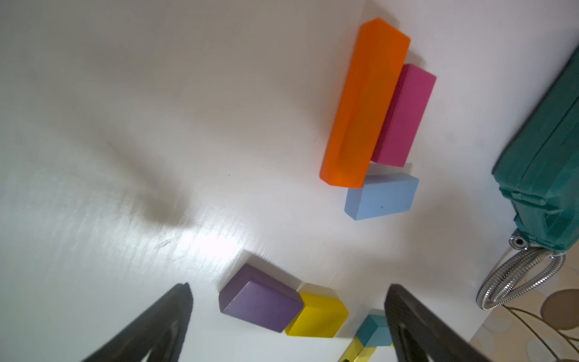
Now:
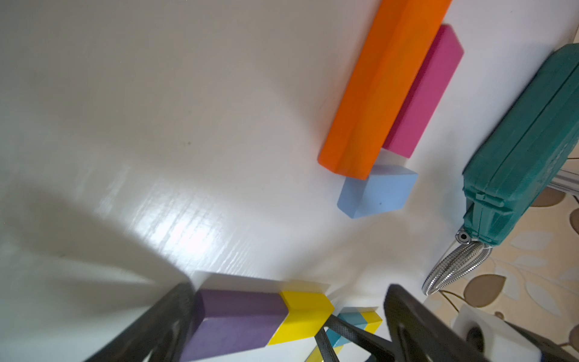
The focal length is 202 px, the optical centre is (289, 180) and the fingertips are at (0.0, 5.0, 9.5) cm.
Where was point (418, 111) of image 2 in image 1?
[400, 130]
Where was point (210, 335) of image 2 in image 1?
[248, 299]
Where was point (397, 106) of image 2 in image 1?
[376, 131]
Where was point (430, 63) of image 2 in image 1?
[401, 94]
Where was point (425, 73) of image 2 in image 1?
[399, 102]
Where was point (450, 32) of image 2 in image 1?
[415, 68]
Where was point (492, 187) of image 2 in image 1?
[525, 185]
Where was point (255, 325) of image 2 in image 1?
[280, 305]
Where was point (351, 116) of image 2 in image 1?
[337, 143]
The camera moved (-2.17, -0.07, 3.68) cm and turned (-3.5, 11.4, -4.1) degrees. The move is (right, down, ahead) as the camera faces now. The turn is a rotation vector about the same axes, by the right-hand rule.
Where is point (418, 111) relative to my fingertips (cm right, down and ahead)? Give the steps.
In image 1: (400, 130)
Lens distortion: small
With the camera's turn undone = (400, 130) rotated by (3.5, -11.4, 4.1) degrees = (357, 128)
Disparity in x = 357 - 418 = -61 px
Pixels from centre = 357 - 289 = 68 px
Depth = (focal length · move right - pixels from centre · move ahead) / disparity = (202 · (-2.17) - 68 · 3.68) / (-61) = (-438.34 - 250.24) / (-61) = -688.58 / (-61) = 11.3 cm
Right of the camera ≈ 7.2 cm
Down from the camera ≈ -3.6 cm
Offset = (right, down, depth) - fingertips = (7.2, -3.6, 11.3) - (0.0, 5.0, 9.5) = (7.2, -8.6, 1.8) cm
Between the fingers? no
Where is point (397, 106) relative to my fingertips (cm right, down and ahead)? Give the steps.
In image 1: (376, 131)
Lens distortion: small
With the camera's turn undone = (376, 131) rotated by (3.5, -11.4, 4.1) degrees = (336, 126)
Disparity in x = 336 - 397 = -61 px
Pixels from centre = 336 - 289 = 47 px
Depth = (focal length · move right - pixels from centre · move ahead) / disparity = (202 · (-2.17) - 47 · 3.68) / (-61) = (-438.34 - 172.96) / (-61) = -611.3 / (-61) = 10.0 cm
Right of the camera ≈ 5.3 cm
Down from the camera ≈ -3.4 cm
Offset = (right, down, depth) - fingertips = (5.3, -3.4, 10.0) - (0.0, 5.0, 9.5) = (5.3, -8.4, 0.5) cm
Between the fingers? no
